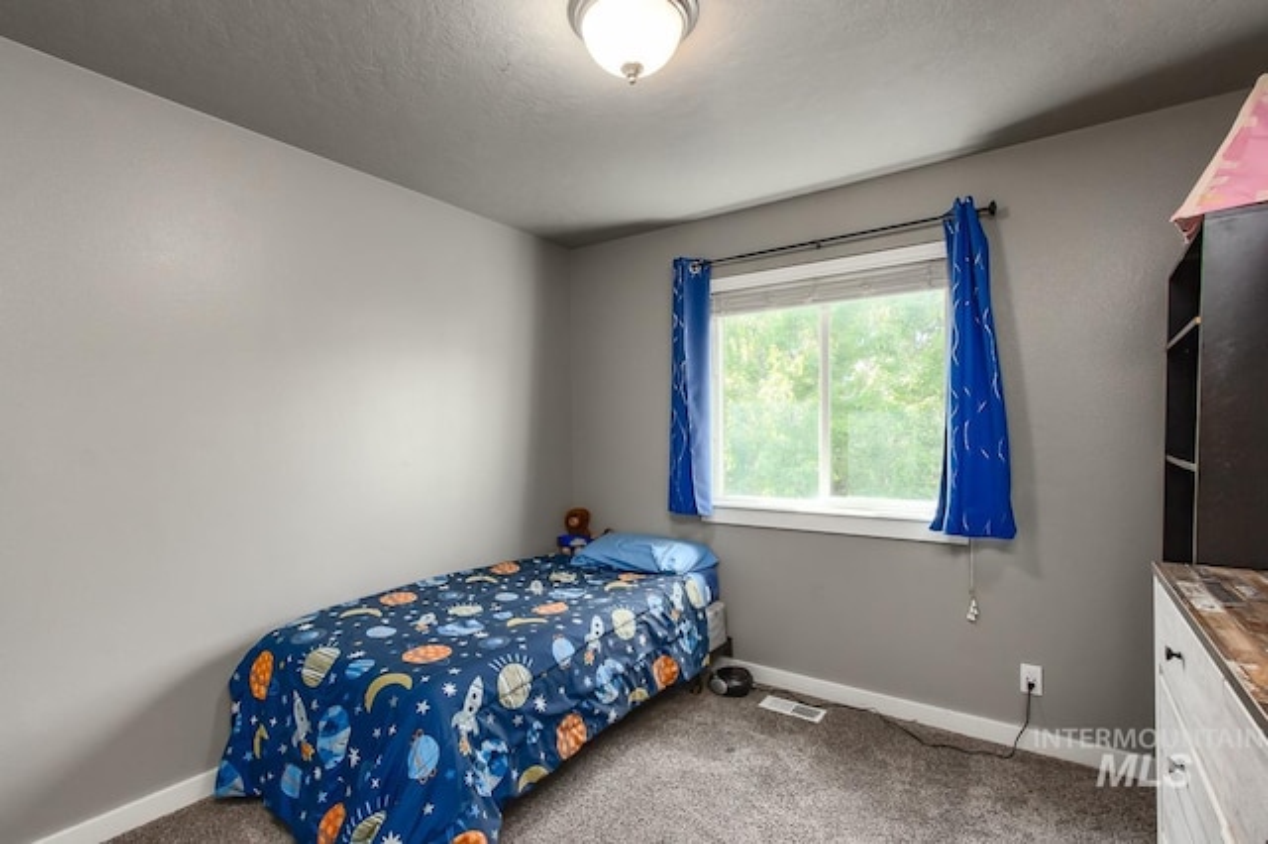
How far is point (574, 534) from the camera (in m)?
3.684
